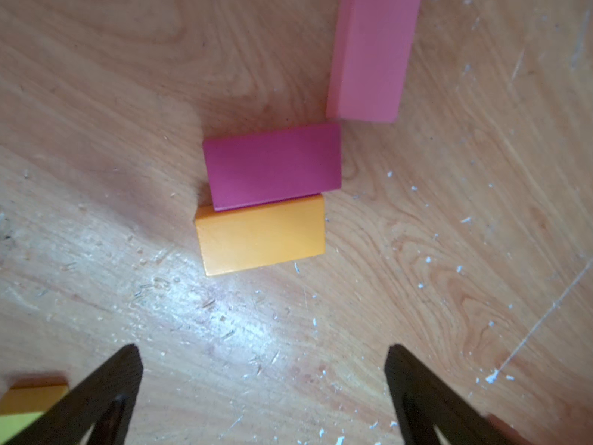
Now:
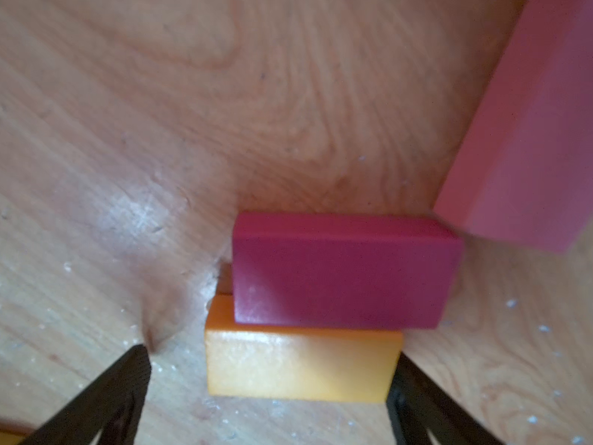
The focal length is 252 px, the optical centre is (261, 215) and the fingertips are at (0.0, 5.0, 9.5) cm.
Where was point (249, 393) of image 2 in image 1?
[234, 268]
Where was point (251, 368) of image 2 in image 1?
[232, 246]
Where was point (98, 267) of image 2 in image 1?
[106, 205]
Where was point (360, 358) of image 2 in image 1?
[301, 220]
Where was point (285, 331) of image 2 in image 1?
[250, 211]
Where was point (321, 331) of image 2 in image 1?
[273, 204]
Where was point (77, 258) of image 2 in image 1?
[88, 200]
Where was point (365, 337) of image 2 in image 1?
[300, 204]
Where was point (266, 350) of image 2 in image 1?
[240, 229]
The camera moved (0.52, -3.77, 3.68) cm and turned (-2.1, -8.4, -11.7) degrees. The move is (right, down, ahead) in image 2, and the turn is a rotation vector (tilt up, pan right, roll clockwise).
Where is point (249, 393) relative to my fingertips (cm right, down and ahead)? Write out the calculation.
Match in image 1: (234, 268)
Lens distortion: small
Corrected for the turn = (234, 268) rotated by (2.1, 8.4, 11.7) degrees = (262, 255)
Shift in y = 255 - 393 = -138 px
Pixels from centre = 255 - 215 = 40 px
Depth = (focal length · move down - pixels from centre · move ahead) / shift = (252 · (-3.77) - 40 · 3.68) / (-138) = (-950.04 - 147.2) / (-138) = -1097.24 / (-138) = 8.0 cm
Right of the camera ≈ -0.4 cm
Down from the camera ≈ 5.3 cm
From the fingertips = (right, down, depth) - fingertips = (-0.4, 5.3, 8.0) - (0.0, 5.0, 9.5) = (-0.4, 0.3, -1.5) cm
Between the fingers? yes
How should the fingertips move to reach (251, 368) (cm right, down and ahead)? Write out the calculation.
Match in image 1: (232, 246)
Lens distortion: small
Corrected for the turn = (232, 246) rotated by (2.1, 8.4, 11.7) degrees = (264, 234)
Shift in y = 234 - 368 = -134 px
Pixels from centre = 234 - 215 = 19 px
Depth = (focal length · move down - pixels from centre · move ahead) / shift = (252 · (-3.77) - 19 · 3.68) / (-134) = (-950.04 - 69.92) / (-134) = -1019.96 / (-134) = 7.6 cm
Right of the camera ≈ -0.3 cm
Down from the camera ≈ 4.3 cm
From the fingertips = (right, down, depth) - fingertips = (-0.3, 4.3, 7.6) - (0.0, 5.0, 9.5) = (-0.3, -0.7, -1.9) cm
Between the fingers? maybe
